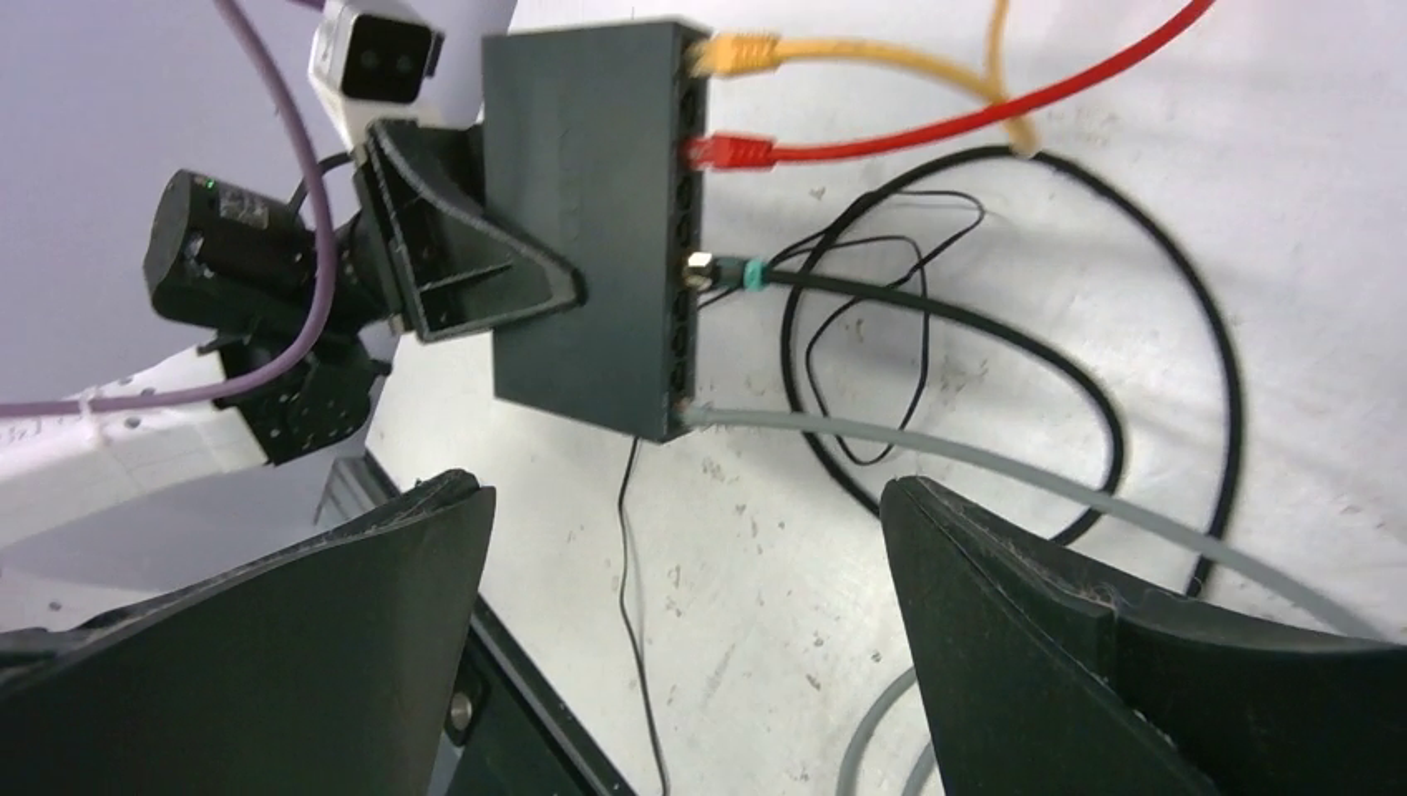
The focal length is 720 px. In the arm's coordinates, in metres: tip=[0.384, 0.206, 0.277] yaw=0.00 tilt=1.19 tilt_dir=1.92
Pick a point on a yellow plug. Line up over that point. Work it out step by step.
Yellow plug: pixel (735, 53)
Going straight down, the gripper lands at: (1047, 511)
Error right in the picture ≈ -0.035 m
Error up in the picture ≈ 0.153 m
Picture right, in the arm's axes = (cos(yaw), sin(yaw)) = (cos(0.00), sin(0.00)) = (1.000, 0.000)
Picture up, in the arm's axes = (-sin(yaw), cos(yaw)) = (0.000, 1.000)
Move = error right × picture right + error up × picture up = -0.035 × (1.000, 0.000) + 0.153 × (0.000, 1.000) = (-0.035, 0.153) m
New position = tip + move = (0.384, 0.206) + (-0.035, 0.153) = (0.349, 0.359) m
Length of the move = √((-0.035)² + 0.153²) = 0.157 m
Already lined up (within 0.02 m)? 0.157 ≥ 0.02, so no
